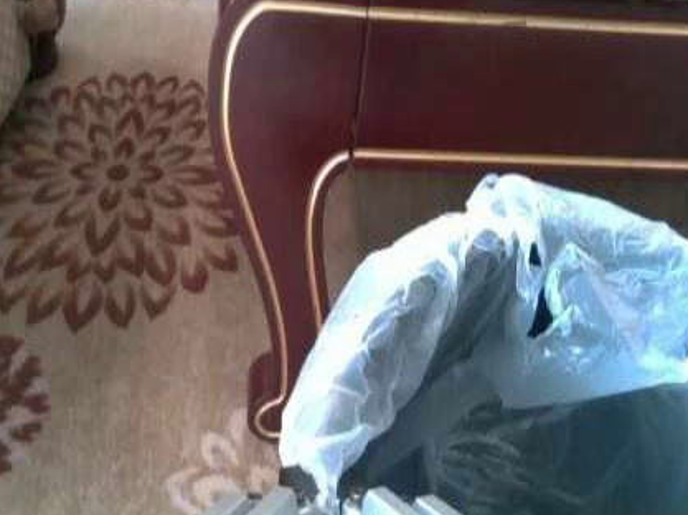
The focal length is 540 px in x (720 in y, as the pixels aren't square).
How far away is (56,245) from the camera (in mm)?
846

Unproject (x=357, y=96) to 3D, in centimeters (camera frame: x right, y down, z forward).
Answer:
(0.9, -9.9, 45.1)

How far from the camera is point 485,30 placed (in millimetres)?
435

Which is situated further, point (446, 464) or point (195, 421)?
point (195, 421)

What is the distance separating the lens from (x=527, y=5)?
1.411ft

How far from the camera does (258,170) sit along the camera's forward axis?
1.564 ft

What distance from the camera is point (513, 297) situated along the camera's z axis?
23.9 cm

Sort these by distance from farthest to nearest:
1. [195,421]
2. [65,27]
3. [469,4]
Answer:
[65,27]
[195,421]
[469,4]

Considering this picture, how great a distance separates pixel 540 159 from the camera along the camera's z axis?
1.647ft

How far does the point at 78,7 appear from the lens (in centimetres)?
134.4

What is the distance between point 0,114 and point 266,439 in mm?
678

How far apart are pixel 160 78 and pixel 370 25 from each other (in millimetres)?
872

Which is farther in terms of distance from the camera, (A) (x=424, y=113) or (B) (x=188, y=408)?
(B) (x=188, y=408)

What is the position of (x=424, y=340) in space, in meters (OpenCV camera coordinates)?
(0.033, 0.026, 0.224)

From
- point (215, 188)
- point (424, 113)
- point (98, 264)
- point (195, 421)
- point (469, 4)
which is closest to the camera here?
point (469, 4)

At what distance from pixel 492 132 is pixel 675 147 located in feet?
0.56

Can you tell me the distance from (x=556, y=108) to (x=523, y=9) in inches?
3.10

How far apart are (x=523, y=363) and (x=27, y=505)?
0.60m

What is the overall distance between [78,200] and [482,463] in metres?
0.86

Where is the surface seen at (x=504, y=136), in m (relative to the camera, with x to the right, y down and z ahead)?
(0.138, -0.079, 0.486)

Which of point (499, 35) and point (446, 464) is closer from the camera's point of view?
point (446, 464)

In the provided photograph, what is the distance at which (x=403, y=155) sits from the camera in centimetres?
48.6

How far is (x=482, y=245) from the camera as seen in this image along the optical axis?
23.0cm
